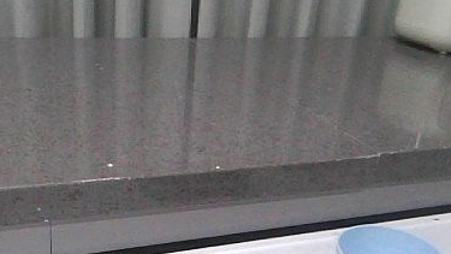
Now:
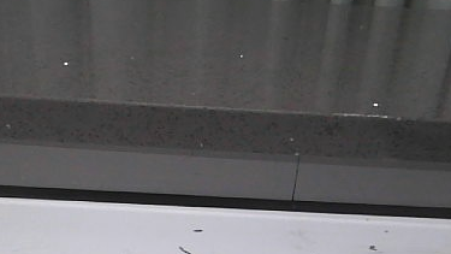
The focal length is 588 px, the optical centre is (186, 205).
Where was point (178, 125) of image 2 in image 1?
out of view
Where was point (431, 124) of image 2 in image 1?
[156, 179]
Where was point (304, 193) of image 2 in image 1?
[61, 251]
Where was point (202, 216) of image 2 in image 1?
out of view
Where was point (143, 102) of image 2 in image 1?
out of view
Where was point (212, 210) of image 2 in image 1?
out of view
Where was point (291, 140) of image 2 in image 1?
[38, 209]
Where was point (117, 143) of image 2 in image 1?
out of view
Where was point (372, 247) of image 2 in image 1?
out of view
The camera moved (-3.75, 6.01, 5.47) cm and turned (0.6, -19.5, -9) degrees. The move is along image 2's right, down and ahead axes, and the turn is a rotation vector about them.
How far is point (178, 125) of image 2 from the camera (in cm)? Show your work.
In image 1: out of view, so can't triangulate
Depth ~ 51.0 cm
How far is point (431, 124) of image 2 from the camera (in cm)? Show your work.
In image 1: (156, 179)
Lens distortion: small
Without the rotation = (156, 179) rotated by (-0.6, 19.5, 9) degrees = (364, 196)
Parallax in y = 196 - 124 = 72 px
Pixels from centre = 196 - 205 = -9 px
Depth = (focal length * move down - pixels from centre * move ahead) / parallax = (588 * 6.01 - (-9) * 5.47) / 72 = (3533.88 - (-49.23)) / 72 = 3583.11 / 72 = 49.8 cm
